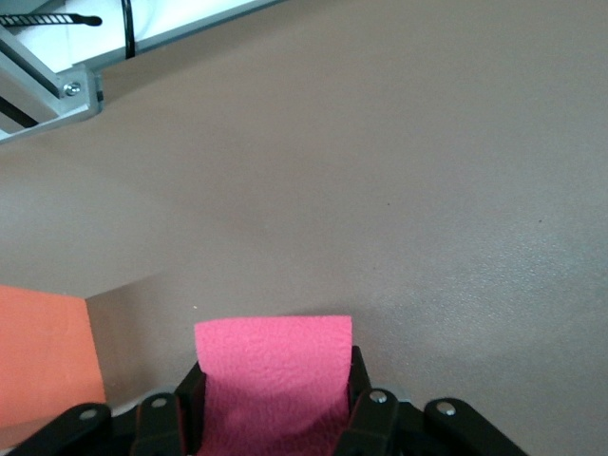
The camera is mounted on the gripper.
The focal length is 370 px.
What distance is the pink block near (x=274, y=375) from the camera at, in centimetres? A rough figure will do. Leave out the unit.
13
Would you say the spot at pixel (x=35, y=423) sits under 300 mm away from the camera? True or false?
True.
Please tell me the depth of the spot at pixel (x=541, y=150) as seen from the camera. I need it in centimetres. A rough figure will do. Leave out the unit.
20
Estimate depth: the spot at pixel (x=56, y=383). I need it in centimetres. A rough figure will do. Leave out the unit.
17
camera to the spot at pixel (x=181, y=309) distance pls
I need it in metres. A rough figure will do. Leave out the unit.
0.20
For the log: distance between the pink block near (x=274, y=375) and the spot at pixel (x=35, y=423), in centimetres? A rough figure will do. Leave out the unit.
12
